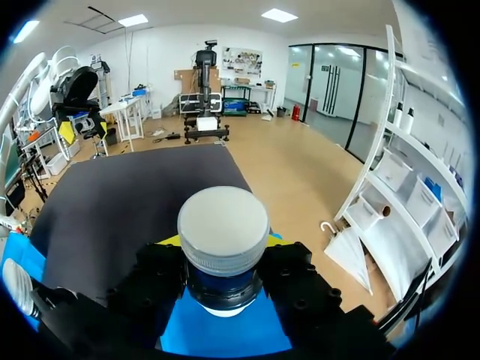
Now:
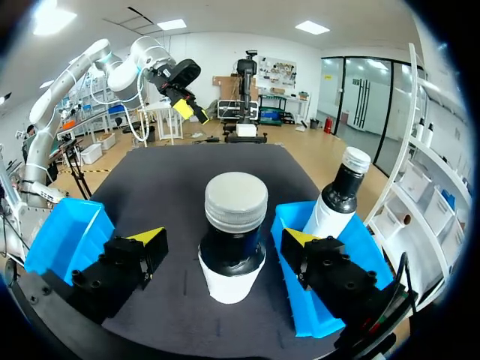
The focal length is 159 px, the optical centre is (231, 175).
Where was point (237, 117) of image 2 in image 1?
[197, 110]
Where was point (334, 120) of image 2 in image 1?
[302, 107]
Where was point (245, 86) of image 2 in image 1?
[204, 78]
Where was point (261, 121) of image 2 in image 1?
[225, 112]
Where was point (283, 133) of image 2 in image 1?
[248, 123]
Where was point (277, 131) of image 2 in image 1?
[242, 122]
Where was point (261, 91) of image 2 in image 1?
[224, 82]
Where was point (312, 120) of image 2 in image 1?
[279, 108]
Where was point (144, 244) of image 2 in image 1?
on the gripper
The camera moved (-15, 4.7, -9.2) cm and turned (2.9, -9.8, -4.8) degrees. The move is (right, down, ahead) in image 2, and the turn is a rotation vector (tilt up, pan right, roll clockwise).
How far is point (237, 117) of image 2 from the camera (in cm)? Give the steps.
In image 1: (197, 110)
Lens distortion: too large to triangulate
Estimated depth ≈ 337.0 cm
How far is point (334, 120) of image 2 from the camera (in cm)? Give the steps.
In image 1: (302, 107)
Lens distortion: too large to triangulate
Estimated depth ≈ 347.3 cm
